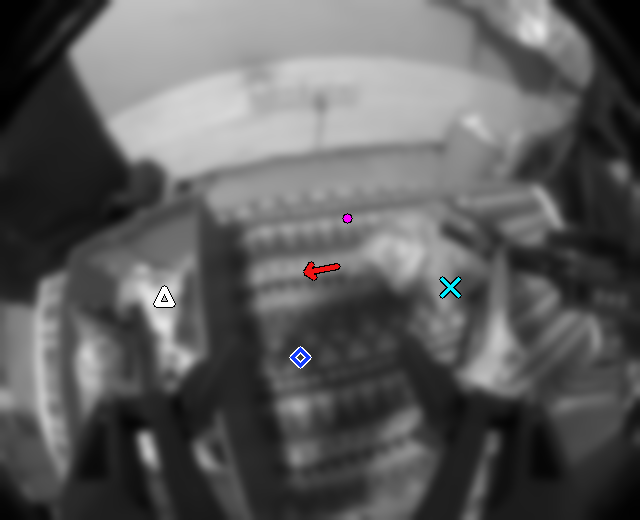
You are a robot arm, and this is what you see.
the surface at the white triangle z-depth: 0.20 meters
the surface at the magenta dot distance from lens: 0.32 meters
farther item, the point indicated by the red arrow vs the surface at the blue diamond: the point indicated by the red arrow
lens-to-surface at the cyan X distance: 0.27 meters
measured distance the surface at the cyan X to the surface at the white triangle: 0.32 meters
